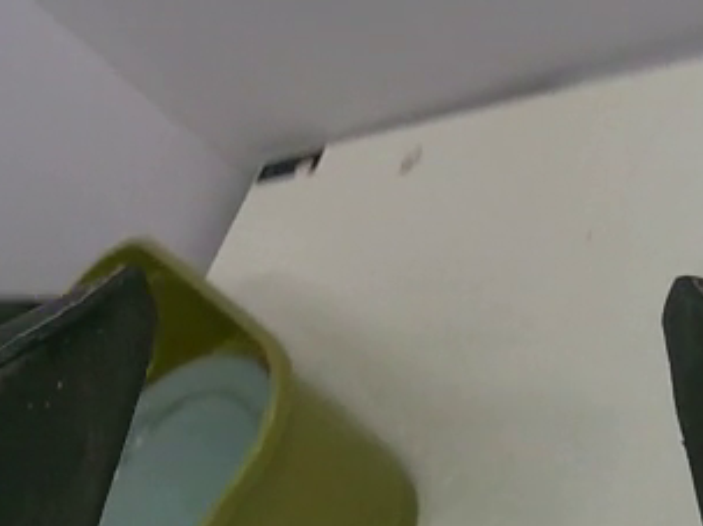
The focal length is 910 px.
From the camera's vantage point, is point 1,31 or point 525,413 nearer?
point 525,413

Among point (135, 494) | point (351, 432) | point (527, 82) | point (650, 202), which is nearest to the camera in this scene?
point (351, 432)

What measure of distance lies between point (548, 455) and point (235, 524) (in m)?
0.207

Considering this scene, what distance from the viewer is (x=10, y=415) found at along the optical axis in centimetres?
10.8

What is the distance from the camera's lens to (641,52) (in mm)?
742

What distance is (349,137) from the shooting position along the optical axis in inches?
39.94

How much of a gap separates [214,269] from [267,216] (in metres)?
0.085

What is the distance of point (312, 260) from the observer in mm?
927

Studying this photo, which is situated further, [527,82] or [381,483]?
[527,82]

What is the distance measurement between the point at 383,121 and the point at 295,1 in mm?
176

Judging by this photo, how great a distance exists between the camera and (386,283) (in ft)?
2.694

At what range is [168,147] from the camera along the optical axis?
3.533ft

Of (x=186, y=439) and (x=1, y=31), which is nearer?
(x=186, y=439)

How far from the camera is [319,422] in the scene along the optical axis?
22.50 inches

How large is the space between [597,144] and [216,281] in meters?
0.474

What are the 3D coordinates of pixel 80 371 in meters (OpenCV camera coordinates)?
(-0.036, 0.014, 0.126)

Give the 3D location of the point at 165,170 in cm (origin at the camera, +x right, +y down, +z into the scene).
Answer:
(-21.2, -10.9, 107.2)

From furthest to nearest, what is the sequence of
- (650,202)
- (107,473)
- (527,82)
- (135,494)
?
1. (527,82)
2. (135,494)
3. (650,202)
4. (107,473)

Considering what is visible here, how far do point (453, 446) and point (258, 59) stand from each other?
475 millimetres

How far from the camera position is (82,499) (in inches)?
5.08

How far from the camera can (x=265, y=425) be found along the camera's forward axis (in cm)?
53.2

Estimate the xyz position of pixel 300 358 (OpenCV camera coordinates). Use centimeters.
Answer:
(-4.5, 8.5, 84.4)

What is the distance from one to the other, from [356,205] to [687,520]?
502 mm
